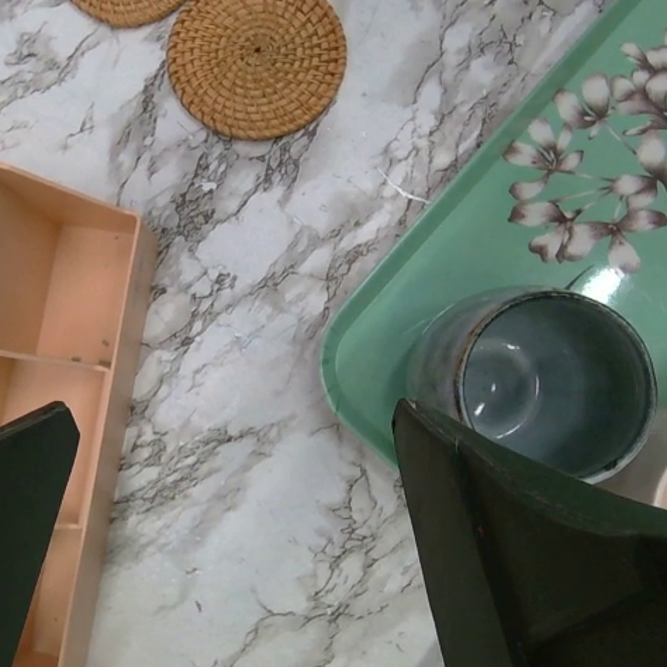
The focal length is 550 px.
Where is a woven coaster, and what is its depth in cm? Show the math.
Position in the image: (256, 66)
Edge pixels: (169, 69), (344, 69)
Size in the image = 344 − 169 = 175 px
Physical size ≈ 10.5 cm
Depth = focal length × physical size ÷ size in the image = 550 × 10.5 ÷ 175 = 33.0 cm
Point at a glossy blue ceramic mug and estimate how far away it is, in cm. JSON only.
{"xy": [541, 369], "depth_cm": 29.1}
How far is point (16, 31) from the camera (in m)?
0.345
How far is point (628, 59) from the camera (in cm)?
31.7
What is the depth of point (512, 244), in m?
0.311
